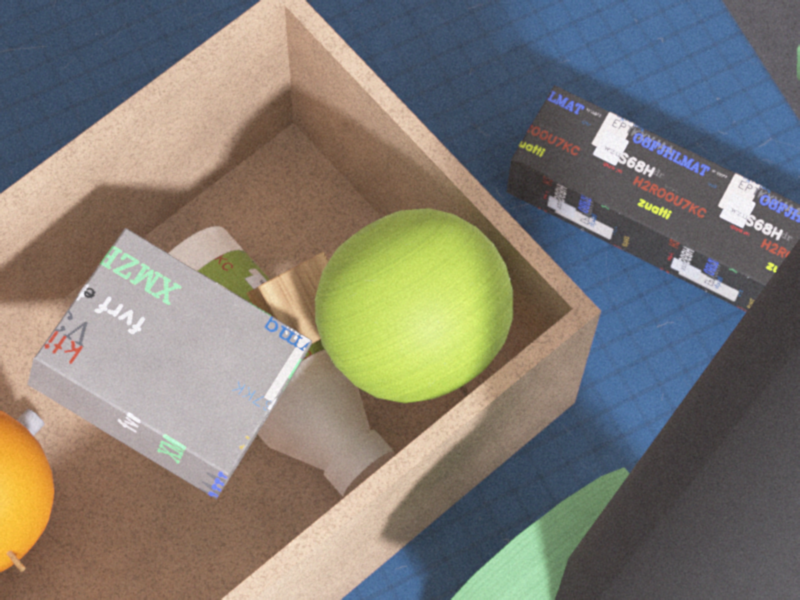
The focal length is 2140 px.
Checking: how far is point (655, 197) from my camera right now, in cm? Answer in JSON. -> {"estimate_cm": 97.9}
Please identify which of point (559, 103) and point (76, 370) is nearest the camera. Answer in JSON. -> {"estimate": "point (76, 370)"}
Calculate the distance from the box located at (168, 362) to point (222, 163). In cm, please. Answer in JSON. -> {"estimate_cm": 16.7}
So how far away from us is the box located at (168, 362) in this picture, in cm? Answer in JSON. -> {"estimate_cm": 86.6}
Is point (222, 163) located more distant from the camera compared to point (726, 427)? Answer in JSON. -> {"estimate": true}
How much distance separates the camera from point (511, 209), in cm? Answer in JSON. -> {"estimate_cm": 101.8}
Range to point (594, 234), in cm? Answer in JSON. -> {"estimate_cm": 101.1}
